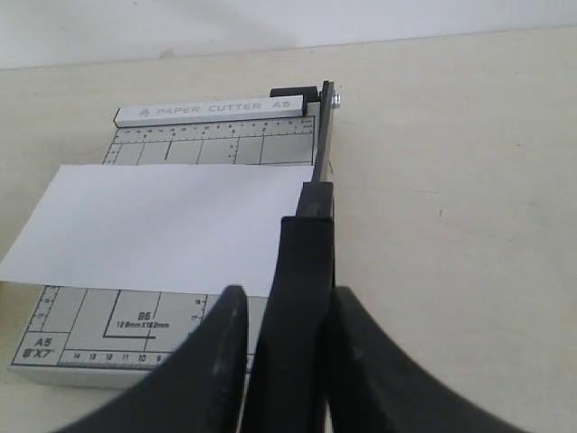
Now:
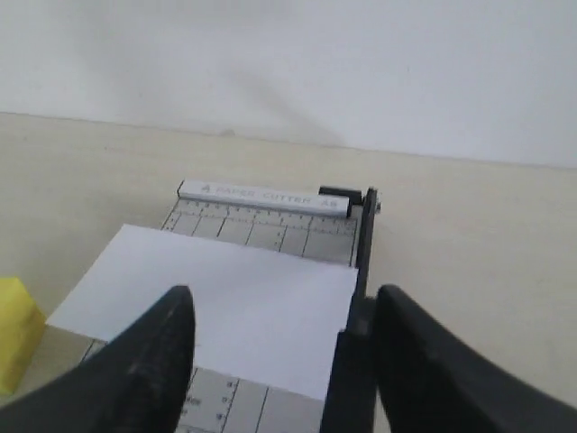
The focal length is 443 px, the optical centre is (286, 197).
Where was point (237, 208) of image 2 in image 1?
[183, 128]
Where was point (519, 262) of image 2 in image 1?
[492, 131]
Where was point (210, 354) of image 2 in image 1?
[172, 279]
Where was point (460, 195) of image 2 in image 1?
[424, 74]
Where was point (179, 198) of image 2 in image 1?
[118, 129]
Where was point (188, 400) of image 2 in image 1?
[155, 325]
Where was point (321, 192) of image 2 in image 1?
[272, 95]
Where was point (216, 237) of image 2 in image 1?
[164, 161]
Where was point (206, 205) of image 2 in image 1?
[149, 130]
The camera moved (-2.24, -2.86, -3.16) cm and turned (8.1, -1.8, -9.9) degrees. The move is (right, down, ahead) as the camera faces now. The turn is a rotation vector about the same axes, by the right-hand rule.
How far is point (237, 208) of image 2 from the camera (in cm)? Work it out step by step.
Match in image 1: (183, 128)
Lens distortion: small
With the camera's turn undone = (183, 128) rotated by (-8.1, 1.8, 9.9) degrees = (207, 176)
Disparity in y = 176 - 208 = -32 px
Pixels from centre = 176 - 197 = -21 px
Depth = (focal length * move down - pixels from centre * move ahead) / disparity = (443 * (-2.86) - (-21) * (-3.16)) / (-32) = (-1266.98 - 66.36) / (-32) = -1333.34 / (-32) = 41.7 cm
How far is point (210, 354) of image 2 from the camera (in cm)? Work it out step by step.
Match in image 1: (172, 279)
Lens distortion: small
With the camera's turn undone = (172, 279) rotated by (-8.1, 1.8, 9.9) degrees = (165, 324)
Disparity in x = 165 - 210 = -45 px
Pixels from centre = 165 - 286 = -121 px
Depth = (focal length * move right - pixels from centre * move ahead) / disparity = (443 * (-2.24) - (-121) * (-3.16)) / (-45) = (-992.32 - 382.36) / (-45) = -1374.68 / (-45) = 30.5 cm
